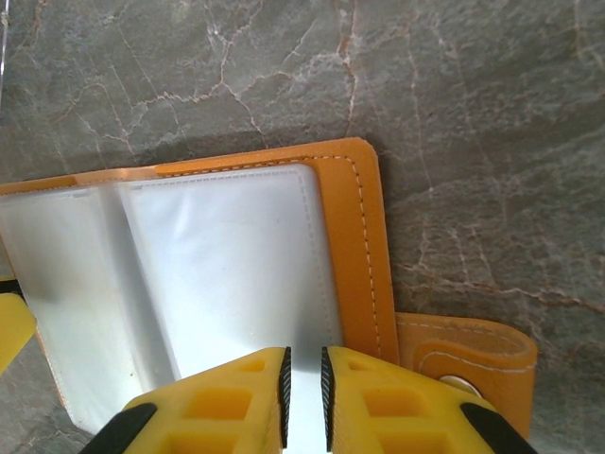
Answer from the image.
How far from the spot at pixel (238, 140) is the spot at pixel (510, 307)? Measure in inches.
2.9 inches

What's the straight distance from the spot at pixel (442, 280) over to the spot at pixel (526, 202)? Measure in inches.
0.9 inches

How far does the spot at pixel (337, 105) sit from the spot at pixel (398, 40)? Measure in inches.
0.7 inches

Guess how far the spot at pixel (442, 280) is from the lens. Measure in inches.
3.2 inches

Quick one: the spot at pixel (520, 228) or the spot at pixel (238, 140), which is farther out from the camera?
the spot at pixel (238, 140)

How far is the spot at pixel (526, 202) from where the picture was taken? Measure in inches.
2.7 inches

